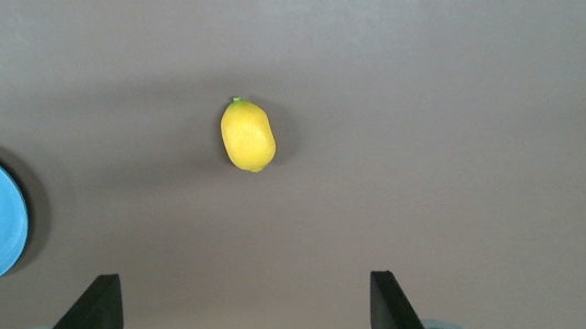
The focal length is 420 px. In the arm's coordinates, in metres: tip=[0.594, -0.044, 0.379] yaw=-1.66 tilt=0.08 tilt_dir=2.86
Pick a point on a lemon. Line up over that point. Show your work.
Lemon: pixel (246, 132)
Going straight down, the gripper lands at: (267, 117)
Gap right in the picture ≈ -0.023 m
Gap up in the picture ≈ -0.013 m
Picture right, in the arm's axes = (cos(yaw), sin(yaw)) = (cos(-1.66), sin(-1.66)) = (-0.089, -0.996)
Picture up, in the arm's axes = (-sin(yaw), cos(yaw)) = (0.996, -0.089)
Move = gap right × picture right + gap up × picture up = -0.023 × (-0.089, -0.996) + (-0.013) × (0.996, -0.089) = (-0.011, 0.024) m
Goal = tip + move = (0.594, -0.044) + (-0.011, 0.024) = (0.583, -0.020) m
Length of the move = √((-0.011)² + 0.024²) = 0.026 m
Lined up before moving (within 0.02 m)? 0.026 ≥ 0.02, so no
